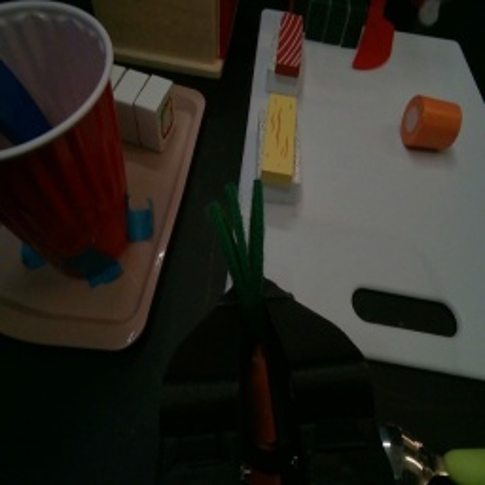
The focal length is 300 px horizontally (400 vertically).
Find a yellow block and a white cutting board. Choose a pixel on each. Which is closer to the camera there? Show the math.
Yellow block: at (279, 154), depth ≈ 23.2 cm
White cutting board: at (376, 213), depth ≈ 25.7 cm
Compare the depths: 23.2 < 25.7
Closer: yellow block
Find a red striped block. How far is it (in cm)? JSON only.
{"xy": [290, 42], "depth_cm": 30.1}
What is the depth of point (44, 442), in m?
0.173
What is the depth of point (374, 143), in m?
0.293
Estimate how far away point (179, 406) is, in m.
0.070
